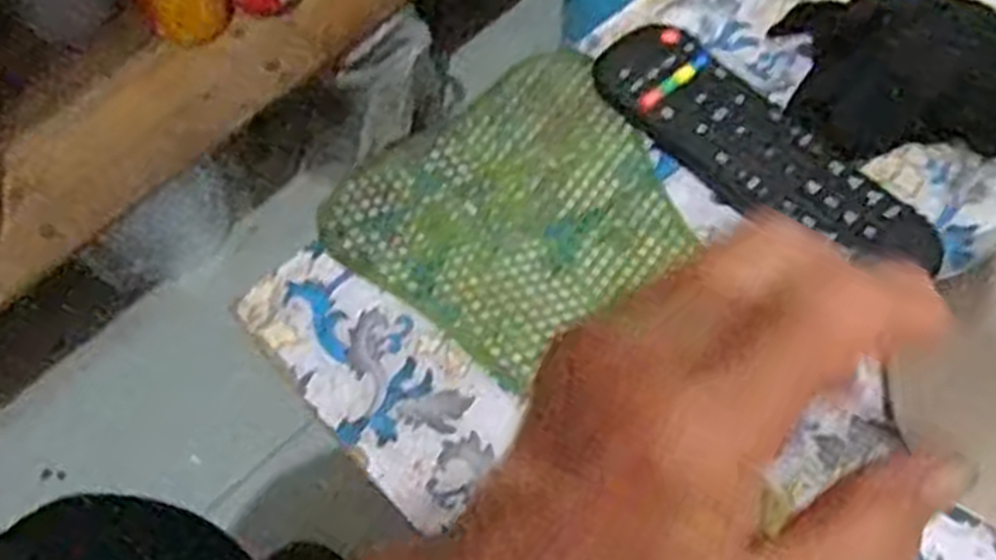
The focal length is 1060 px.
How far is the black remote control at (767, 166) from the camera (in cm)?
40.9
